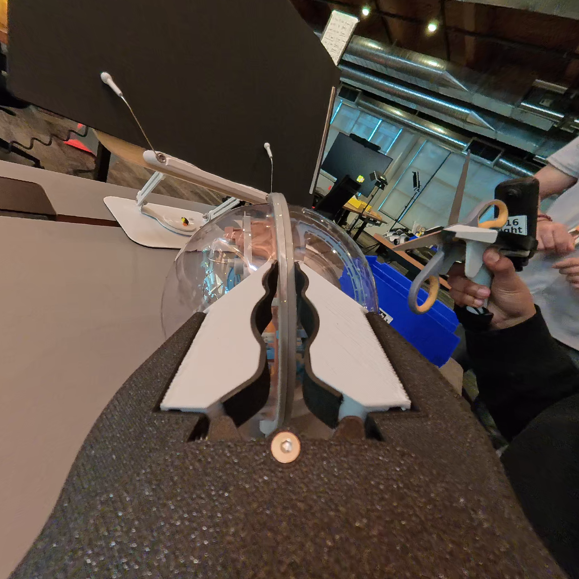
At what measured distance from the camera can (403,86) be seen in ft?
15.302

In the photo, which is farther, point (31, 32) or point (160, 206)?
point (160, 206)

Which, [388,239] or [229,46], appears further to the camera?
[388,239]

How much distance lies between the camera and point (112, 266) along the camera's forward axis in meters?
0.328

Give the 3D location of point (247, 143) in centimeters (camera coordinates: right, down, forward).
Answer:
(-7.1, -24.5, 41.6)

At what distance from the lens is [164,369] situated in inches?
2.85

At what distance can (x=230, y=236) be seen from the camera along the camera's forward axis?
6.67 inches

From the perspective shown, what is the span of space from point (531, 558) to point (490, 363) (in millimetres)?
422

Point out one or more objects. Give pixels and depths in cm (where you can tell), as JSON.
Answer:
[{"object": "grey shirt", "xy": [563, 280]}, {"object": "scissors", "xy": [428, 280]}, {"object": "clear plastic dome", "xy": [331, 248]}, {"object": "white base plate", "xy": [144, 216], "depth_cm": 46.5}, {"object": "black panel", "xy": [183, 71], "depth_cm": 32.5}, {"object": "grey table", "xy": [70, 312], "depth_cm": 24.7}]

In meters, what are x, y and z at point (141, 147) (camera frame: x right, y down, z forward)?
(-0.191, -0.182, 0.317)

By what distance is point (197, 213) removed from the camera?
1.960 ft

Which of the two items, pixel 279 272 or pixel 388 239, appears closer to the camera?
pixel 279 272

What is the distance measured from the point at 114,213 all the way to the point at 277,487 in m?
0.507

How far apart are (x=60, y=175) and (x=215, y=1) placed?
0.376 m

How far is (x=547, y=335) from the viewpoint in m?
0.340

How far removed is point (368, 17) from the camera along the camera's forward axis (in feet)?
13.377

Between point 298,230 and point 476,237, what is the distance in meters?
0.237

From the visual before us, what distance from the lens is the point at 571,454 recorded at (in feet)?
0.767
